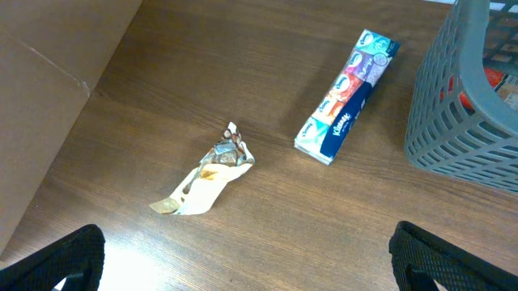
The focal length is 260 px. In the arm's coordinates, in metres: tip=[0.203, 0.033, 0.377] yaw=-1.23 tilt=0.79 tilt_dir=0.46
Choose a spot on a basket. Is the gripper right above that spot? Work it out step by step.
Basket: pixel (461, 140)
Going straight down, the gripper lands at: (285, 235)
Offset right in the picture ≈ 0.204 m
Offset up in the picture ≈ 0.102 m
Picture right, in the arm's axes = (cos(yaw), sin(yaw)) = (cos(-1.23), sin(-1.23)) = (0.334, -0.942)
Picture up, in the arm's axes = (-sin(yaw), cos(yaw)) = (0.942, 0.334)
Move = offset right × picture right + offset up × picture up = 0.204 × (0.334, -0.942) + 0.102 × (0.942, 0.334) = (0.164, -0.158) m
Target = tip + move = (0.203, 0.033) + (0.164, -0.158) = (0.367, -0.125) m
Length of the move = √(0.164² + (-0.158)²) = 0.228 m
Lined up (within 0.02 m)? 0.228 ≥ 0.02, so no
